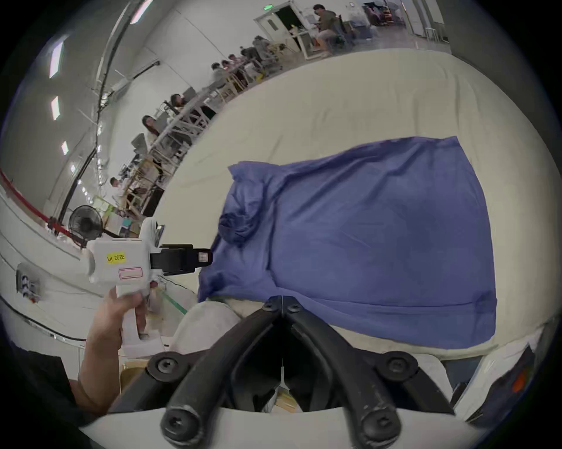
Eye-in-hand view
The camera's distance to the surface at (279,259) comes out to 283 millimeters.
Of the two, the surface at (364,99) and the surface at (231,136), the one nearest the camera is the surface at (364,99).
The distance from the camera to the surface at (202,312) is 259 millimeters.
Seen from the camera, the surface at (182,263) lies at a depth of 219 millimeters.
The segment joining the surface at (182,263) and the surface at (364,99) has a length of 575 millimeters.
In the real scene, the surface at (231,136) and the surface at (399,237) are separated by 718 millimeters, point to point.
The surface at (399,237) is at a depth of 199 millimeters.
A straight line from the surface at (279,259) to the surface at (202,312) would be 178 millimeters long.
